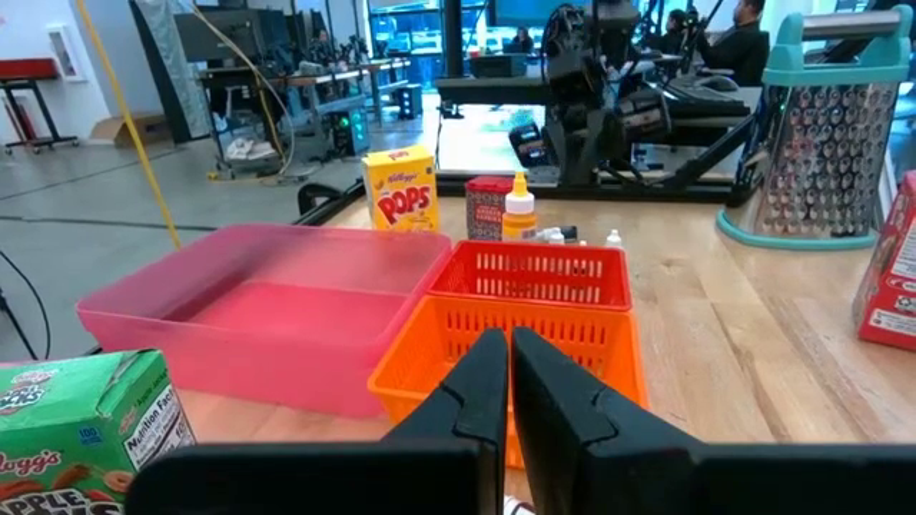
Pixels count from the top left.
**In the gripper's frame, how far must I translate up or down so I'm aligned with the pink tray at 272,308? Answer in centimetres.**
down 14.3 cm

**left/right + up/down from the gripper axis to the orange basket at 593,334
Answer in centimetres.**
right 8.0 cm, down 10.1 cm

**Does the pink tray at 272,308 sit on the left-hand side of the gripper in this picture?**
yes

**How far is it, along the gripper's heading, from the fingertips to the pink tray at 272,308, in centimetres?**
31.6 cm

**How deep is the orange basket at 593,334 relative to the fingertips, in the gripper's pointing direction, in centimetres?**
19.0 cm

